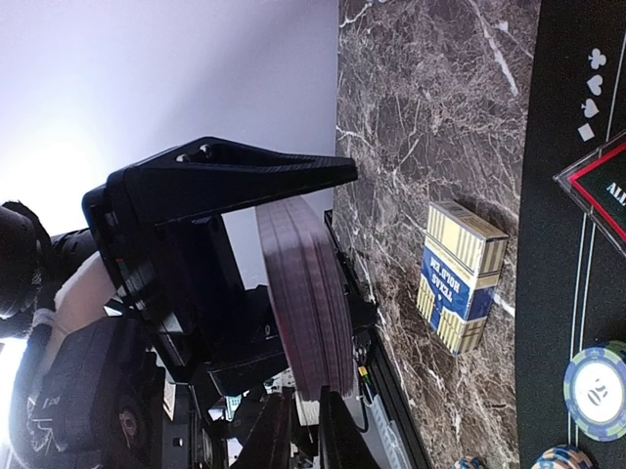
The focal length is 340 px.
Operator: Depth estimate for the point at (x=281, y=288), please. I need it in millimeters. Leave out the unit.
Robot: 84
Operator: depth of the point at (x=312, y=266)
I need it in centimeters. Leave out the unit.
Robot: 8.3
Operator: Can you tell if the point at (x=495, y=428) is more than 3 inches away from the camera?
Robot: yes
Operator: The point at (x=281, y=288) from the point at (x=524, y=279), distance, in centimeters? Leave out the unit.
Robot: 14.7
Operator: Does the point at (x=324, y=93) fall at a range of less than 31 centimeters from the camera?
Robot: no
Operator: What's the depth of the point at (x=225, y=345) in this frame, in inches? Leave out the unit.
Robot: 5.8
